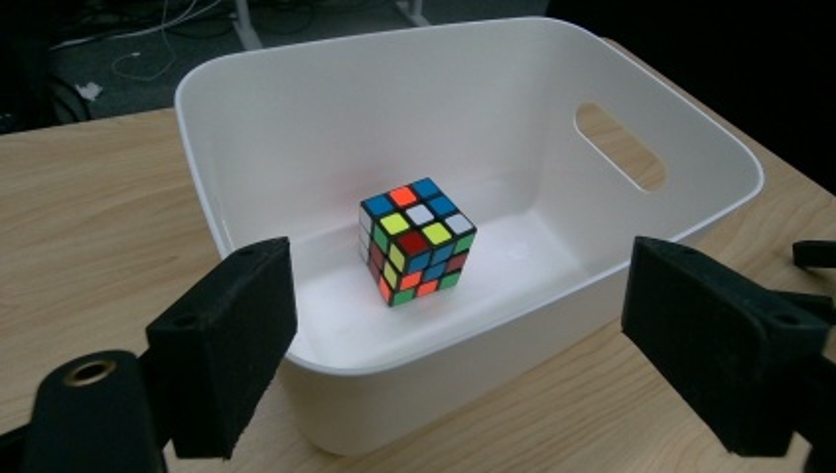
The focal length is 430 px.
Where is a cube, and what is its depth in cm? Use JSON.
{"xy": [417, 229], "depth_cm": 26.9}
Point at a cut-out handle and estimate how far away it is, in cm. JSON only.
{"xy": [622, 148], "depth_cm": 46.0}
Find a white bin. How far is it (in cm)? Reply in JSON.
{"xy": [326, 121], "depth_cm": 26.4}
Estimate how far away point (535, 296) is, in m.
0.323
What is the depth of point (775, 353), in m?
0.062
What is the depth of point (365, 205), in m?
0.277
